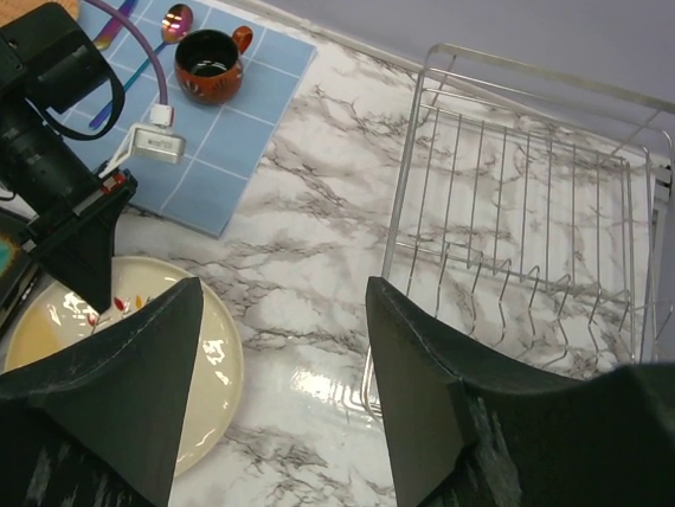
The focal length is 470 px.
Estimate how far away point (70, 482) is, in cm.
6.8
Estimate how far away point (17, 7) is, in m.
0.601
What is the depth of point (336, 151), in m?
0.576
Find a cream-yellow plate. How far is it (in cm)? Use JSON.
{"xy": [57, 319], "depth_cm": 44.5}
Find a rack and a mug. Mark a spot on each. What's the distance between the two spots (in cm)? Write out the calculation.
Rack: at (526, 218), depth ≈ 56.4 cm
Mug: at (207, 56), depth ≈ 57.2 cm
Offset in the image plane ≈ 43.8 cm
Depth offset = 57.2 - 56.4 = 0.8 cm
Distance = √(offset in the image plane² + depth offset²) = √(43.8² + 0.8²) = 43.8 cm
